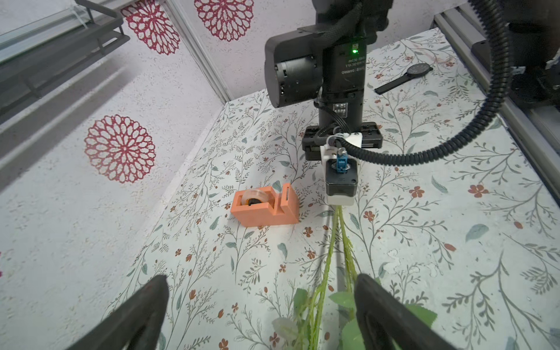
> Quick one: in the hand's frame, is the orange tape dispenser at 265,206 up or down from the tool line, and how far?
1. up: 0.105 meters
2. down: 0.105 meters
2. down: 0.105 meters
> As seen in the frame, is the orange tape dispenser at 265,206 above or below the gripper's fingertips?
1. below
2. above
2. above
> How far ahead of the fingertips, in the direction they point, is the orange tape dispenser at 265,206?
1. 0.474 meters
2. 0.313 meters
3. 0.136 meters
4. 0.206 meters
4. 0.206 meters
